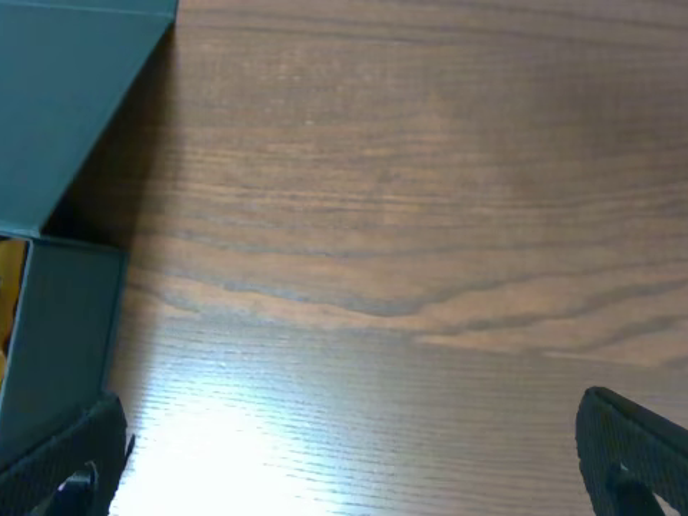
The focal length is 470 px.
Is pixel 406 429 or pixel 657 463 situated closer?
pixel 657 463

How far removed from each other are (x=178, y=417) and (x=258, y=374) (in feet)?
0.20

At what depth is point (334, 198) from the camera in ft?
0.98

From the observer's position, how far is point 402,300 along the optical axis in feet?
0.95

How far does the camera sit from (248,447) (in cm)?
29.6

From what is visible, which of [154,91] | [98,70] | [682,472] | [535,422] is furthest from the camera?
[154,91]

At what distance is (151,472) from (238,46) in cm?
29.0

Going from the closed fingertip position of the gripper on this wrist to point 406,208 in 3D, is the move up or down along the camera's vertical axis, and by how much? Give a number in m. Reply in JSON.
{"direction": "up", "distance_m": 0.065}

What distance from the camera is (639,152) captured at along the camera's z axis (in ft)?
0.91

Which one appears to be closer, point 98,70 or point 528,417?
point 528,417

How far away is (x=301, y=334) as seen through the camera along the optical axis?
0.30 metres

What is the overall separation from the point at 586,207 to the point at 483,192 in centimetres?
6.1

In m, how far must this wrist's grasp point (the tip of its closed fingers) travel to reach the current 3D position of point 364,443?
0.21

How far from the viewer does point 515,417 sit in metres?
0.28

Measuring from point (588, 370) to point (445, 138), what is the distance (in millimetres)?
164

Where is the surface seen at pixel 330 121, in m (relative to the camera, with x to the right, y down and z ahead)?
(-0.009, -0.089, 0.303)

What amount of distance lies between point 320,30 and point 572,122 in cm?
17.2

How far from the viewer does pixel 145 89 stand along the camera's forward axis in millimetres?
322

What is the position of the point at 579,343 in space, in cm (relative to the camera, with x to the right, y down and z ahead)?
(13.9, 5.0, 27.3)

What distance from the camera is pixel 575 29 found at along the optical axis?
11.25 inches

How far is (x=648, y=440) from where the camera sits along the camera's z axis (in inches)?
2.79

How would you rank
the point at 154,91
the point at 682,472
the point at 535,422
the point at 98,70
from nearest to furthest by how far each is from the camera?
the point at 682,472, the point at 535,422, the point at 98,70, the point at 154,91

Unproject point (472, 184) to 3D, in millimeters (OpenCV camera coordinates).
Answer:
(80, -46, 288)

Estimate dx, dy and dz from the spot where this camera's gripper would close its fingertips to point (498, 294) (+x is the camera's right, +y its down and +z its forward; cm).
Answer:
(9.3, -1.2, 18.6)

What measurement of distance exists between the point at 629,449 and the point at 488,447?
0.729 ft

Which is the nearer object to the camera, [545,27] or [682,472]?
[682,472]

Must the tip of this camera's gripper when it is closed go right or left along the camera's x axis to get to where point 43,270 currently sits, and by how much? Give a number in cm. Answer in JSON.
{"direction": "left", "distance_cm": 15.9}
